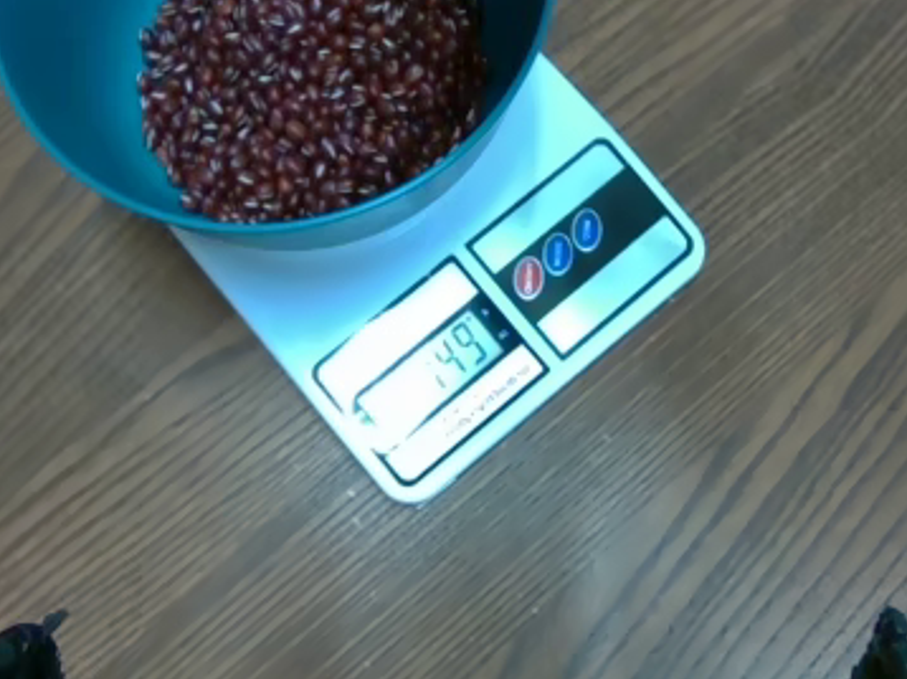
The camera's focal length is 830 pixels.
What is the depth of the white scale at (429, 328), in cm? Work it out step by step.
True size ≈ 15.2 cm
Opposite edges: (289, 376), (603, 120)
Size in the image = √((603 − 289)² + (376 − 120)²) = 405 px
Depth = focal length × true size ÷ size in the image = 830 × 15.2 ÷ 405 = 31.2 cm
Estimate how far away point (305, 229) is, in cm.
22.1
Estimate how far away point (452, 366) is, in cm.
29.9
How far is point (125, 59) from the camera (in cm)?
28.7
